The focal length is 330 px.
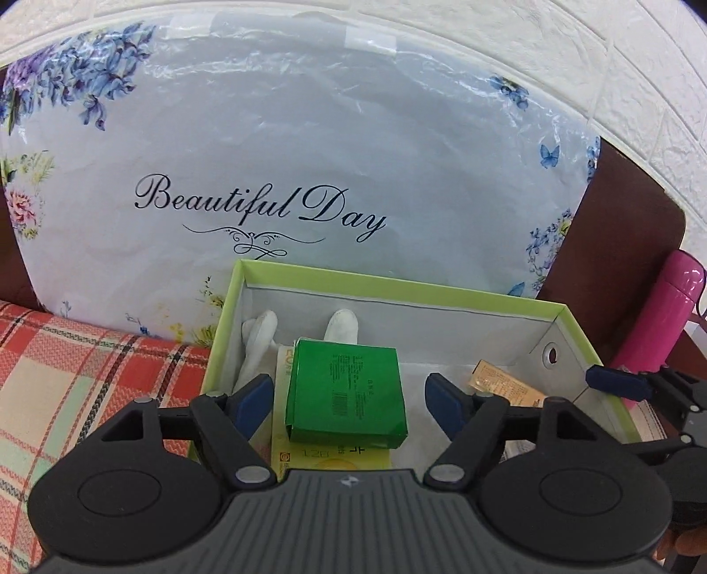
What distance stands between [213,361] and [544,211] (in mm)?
241

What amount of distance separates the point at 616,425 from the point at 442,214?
0.21 metres

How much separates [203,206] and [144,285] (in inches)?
3.63

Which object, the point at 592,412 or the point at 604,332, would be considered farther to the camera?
the point at 604,332

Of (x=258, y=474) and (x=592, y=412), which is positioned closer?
(x=258, y=474)

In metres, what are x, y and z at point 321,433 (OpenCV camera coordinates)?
(-0.014, 0.068, 0.155)

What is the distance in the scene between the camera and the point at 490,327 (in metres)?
0.26

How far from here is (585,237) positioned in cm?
22.6

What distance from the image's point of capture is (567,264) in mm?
242

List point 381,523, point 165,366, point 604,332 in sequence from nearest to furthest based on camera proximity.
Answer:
point 381,523, point 165,366, point 604,332

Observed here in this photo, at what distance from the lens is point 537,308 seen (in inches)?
9.85

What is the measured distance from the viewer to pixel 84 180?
0.17 metres

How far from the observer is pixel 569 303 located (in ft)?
0.88

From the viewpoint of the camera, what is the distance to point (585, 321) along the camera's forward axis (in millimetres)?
286

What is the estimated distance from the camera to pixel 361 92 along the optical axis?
0.16 metres

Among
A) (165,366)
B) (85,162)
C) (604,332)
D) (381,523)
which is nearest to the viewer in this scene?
(381,523)

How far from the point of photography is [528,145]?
0.18 metres

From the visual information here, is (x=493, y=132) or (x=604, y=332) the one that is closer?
(x=493, y=132)

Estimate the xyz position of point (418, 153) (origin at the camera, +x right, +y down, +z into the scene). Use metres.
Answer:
(0.043, -0.089, 0.184)

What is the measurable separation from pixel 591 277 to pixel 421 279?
180mm

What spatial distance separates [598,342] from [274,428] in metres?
0.37

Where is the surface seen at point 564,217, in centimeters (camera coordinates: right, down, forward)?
(17.1, -6.5, 21.4)

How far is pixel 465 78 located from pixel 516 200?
3.67 inches
